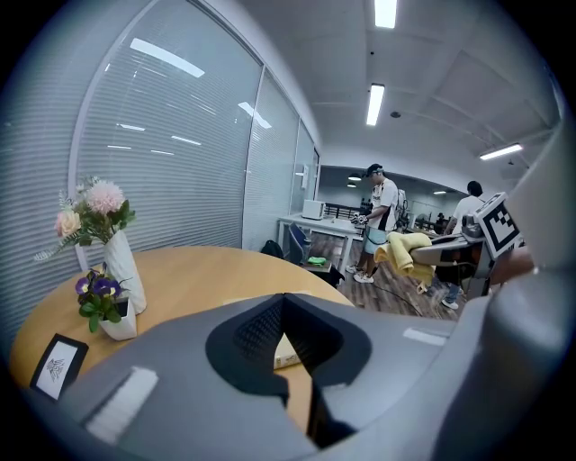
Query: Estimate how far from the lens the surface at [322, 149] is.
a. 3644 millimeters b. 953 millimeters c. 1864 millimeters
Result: a. 3644 millimeters
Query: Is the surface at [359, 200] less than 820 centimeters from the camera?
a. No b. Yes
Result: b. Yes
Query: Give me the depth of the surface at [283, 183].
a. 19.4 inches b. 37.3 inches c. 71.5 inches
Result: c. 71.5 inches
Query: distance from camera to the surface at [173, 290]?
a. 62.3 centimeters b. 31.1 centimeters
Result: b. 31.1 centimeters
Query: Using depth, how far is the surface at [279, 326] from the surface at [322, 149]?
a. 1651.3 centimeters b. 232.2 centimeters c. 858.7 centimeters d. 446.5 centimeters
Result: d. 446.5 centimeters
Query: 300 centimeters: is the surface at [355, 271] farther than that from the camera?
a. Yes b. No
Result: b. No
